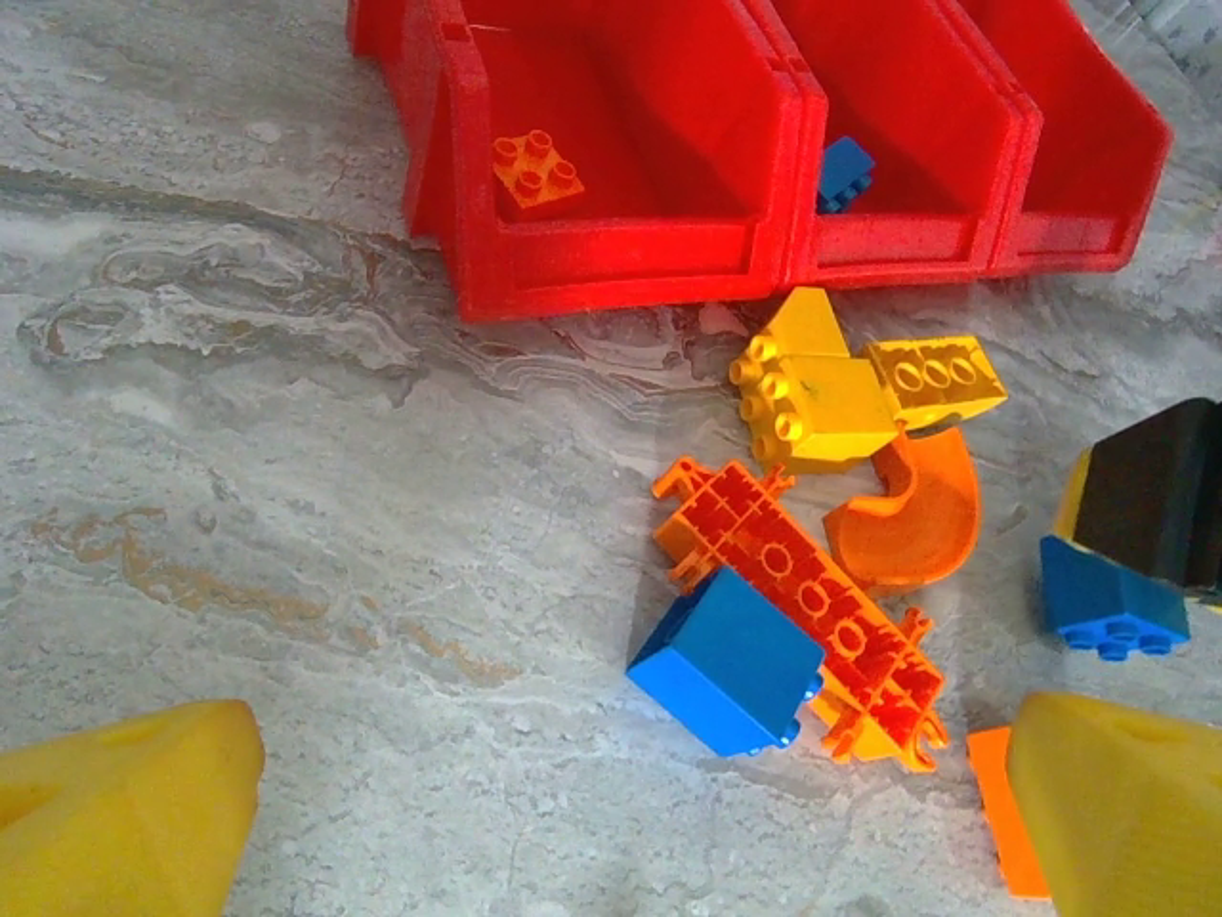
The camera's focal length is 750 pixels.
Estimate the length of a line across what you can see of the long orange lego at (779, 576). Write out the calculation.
Physical size ≈ 12.7 cm
Opposite edges: (679, 463), (933, 748)
Apparent size = √((933 − 679)² + (748 − 463)²) = 382 px
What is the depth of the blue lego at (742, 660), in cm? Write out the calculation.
Physical size ≈ 4.2 cm
Opposite edges: (685, 727), (781, 616)
Apparent size = √((781 − 685)² + (727 − 616)²) = 147 px
Distance = focal length × physical size ÷ apparent size = 750 × 4.2 ÷ 147 = 21.4 cm
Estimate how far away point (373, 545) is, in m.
0.209
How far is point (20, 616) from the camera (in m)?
0.171
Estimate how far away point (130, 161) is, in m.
0.235
